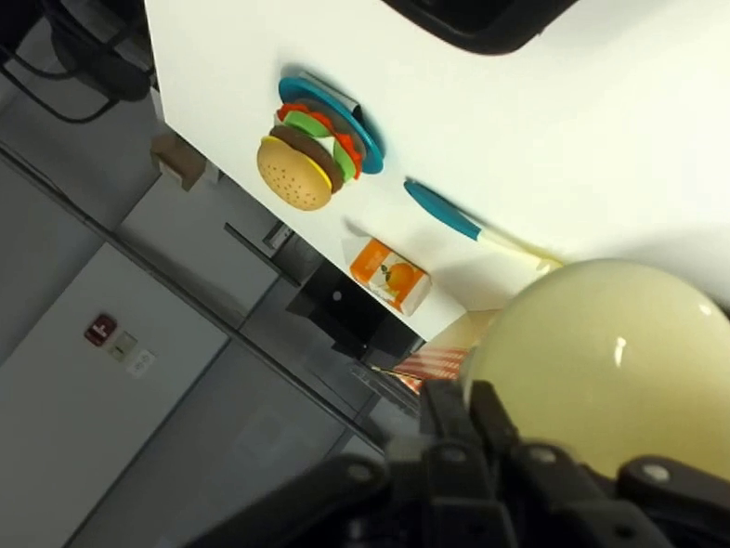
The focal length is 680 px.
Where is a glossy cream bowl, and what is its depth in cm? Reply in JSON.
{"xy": [611, 358], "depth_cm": 19.8}
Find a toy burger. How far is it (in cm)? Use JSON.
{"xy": [319, 150], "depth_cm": 48.4}
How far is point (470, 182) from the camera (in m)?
0.45
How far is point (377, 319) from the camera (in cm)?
244.1
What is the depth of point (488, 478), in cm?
11.8
